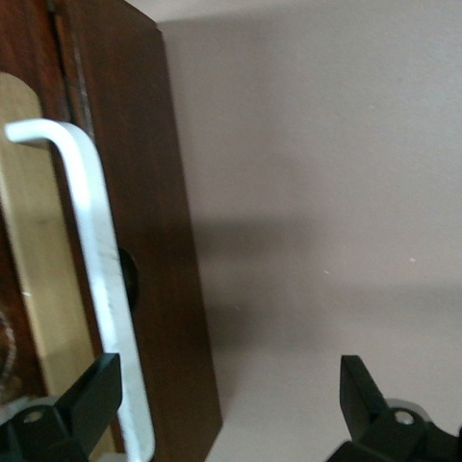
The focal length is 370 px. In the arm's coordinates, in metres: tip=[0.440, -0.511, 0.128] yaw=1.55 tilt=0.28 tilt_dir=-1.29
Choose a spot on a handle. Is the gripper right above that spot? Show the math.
Handle: pixel (98, 270)
Spot straight below the gripper: (286, 284)
Error right in the image: about -0.050 m
Error up in the image: about 0.049 m
Image right, in the arm's axes = (cos(yaw), sin(yaw)) = (cos(1.55), sin(1.55)) = (0.021, 1.000)
Image up, in the arm's axes = (-sin(yaw), cos(yaw)) = (-1.000, 0.021)
Move = error right * image right + error up * image up = -0.050 * (0.021, 1.000) + 0.049 * (-1.000, 0.021) = (-0.050, -0.049) m
Goal = tip + move = (0.440, -0.511) + (-0.050, -0.049) = (0.390, -0.560) m
Length of the move = sqrt((-0.050)^2 + (-0.049)^2) = 0.070 m
Lined up (within 0.02 m)? 0.070 >= 0.02, so no
